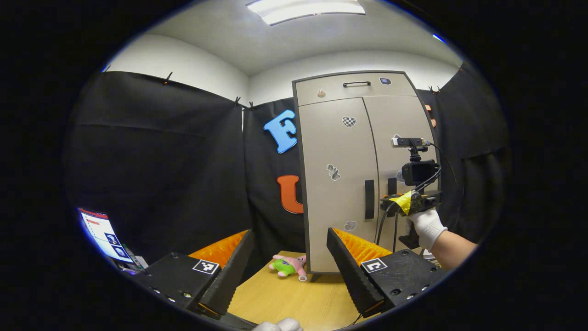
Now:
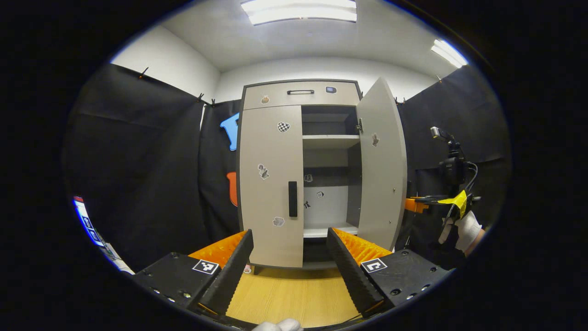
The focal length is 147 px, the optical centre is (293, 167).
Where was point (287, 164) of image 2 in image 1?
[359, 162]
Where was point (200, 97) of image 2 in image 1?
[237, 101]
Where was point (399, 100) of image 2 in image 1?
[435, 89]
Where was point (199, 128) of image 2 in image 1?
[241, 132]
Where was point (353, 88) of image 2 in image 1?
[405, 78]
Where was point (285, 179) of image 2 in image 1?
[361, 179]
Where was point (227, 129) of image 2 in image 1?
[272, 131]
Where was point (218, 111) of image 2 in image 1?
[258, 114]
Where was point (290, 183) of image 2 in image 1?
[367, 182]
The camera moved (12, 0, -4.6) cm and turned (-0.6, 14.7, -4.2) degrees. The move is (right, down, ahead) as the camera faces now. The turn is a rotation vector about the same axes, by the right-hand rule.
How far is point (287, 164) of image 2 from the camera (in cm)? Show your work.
Match in image 1: (359, 162)
Lens distortion: too large to triangulate
Estimated depth ≈ 53.2 cm
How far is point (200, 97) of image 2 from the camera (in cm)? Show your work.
Match in image 1: (237, 101)
Lens distortion: too large to triangulate
Estimated depth ≈ 92.1 cm
